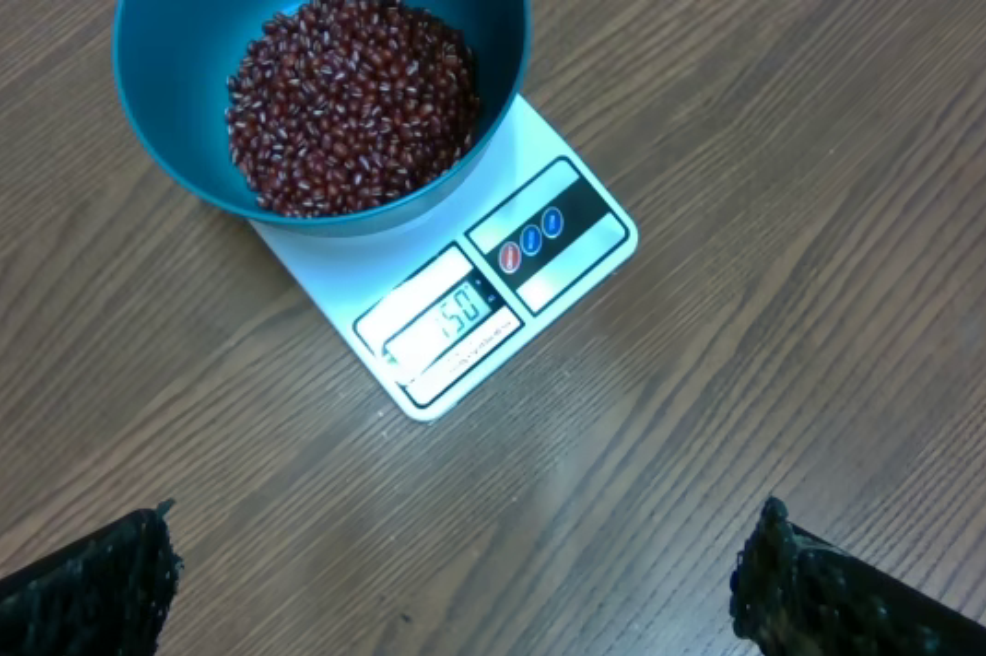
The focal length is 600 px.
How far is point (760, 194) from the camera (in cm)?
32.7
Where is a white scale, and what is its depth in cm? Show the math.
Pixel: (437, 292)
Opposite edges: (335, 329), (565, 141)
Span in pixels = √((565 − 335)² + (329 − 141)²) = 297 px
Real span ≈ 15.3 cm
Depth = focal length × real span ÷ span in pixels = 600 × 15.3 ÷ 297 = 30.9 cm
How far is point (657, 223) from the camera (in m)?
0.325
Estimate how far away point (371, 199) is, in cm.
27.4
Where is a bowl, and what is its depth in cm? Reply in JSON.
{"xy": [179, 37], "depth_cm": 26.6}
